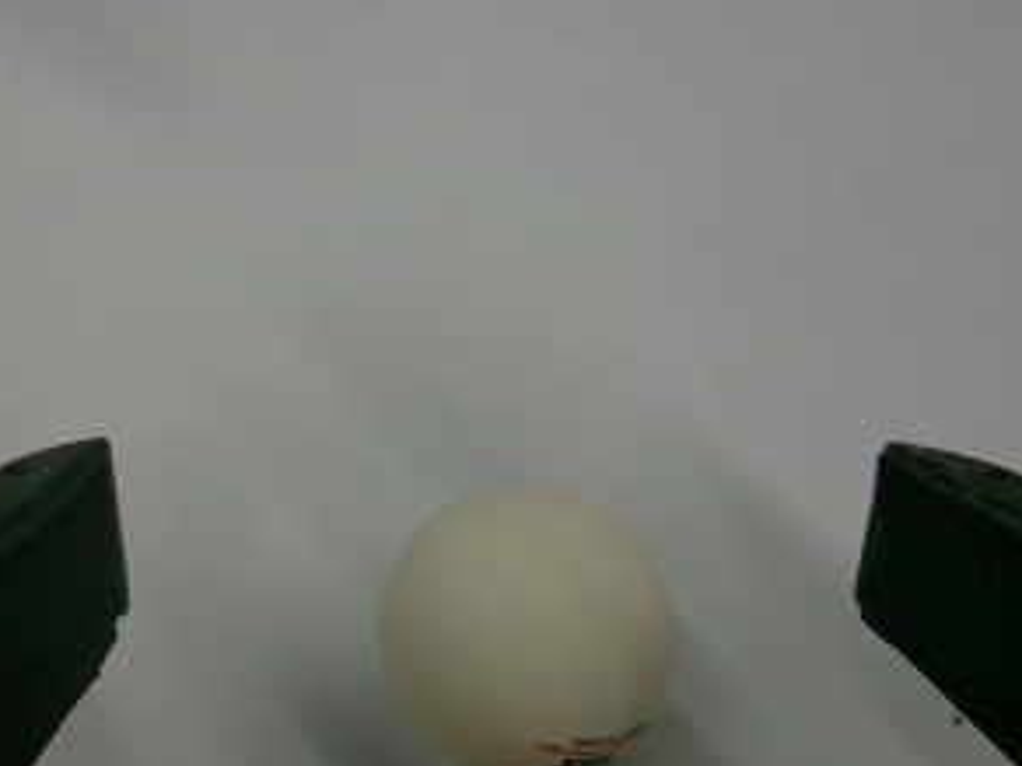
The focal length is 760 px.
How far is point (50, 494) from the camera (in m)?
0.07
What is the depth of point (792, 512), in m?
0.14
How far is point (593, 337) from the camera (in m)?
0.16
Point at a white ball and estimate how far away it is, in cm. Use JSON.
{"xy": [526, 620], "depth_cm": 9.0}
